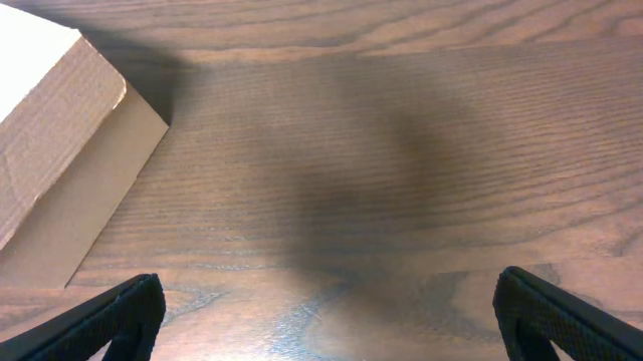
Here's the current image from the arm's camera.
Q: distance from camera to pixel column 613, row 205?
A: Approximately 224 millimetres.
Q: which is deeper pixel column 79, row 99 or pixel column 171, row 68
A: Pixel column 171, row 68.
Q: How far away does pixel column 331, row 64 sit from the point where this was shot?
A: Approximately 273 millimetres.
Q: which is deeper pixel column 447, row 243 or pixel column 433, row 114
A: Pixel column 433, row 114.
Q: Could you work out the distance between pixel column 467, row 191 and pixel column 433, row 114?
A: Approximately 65 millimetres.
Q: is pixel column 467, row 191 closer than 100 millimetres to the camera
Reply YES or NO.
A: NO.
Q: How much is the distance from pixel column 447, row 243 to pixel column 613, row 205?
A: Approximately 121 millimetres.
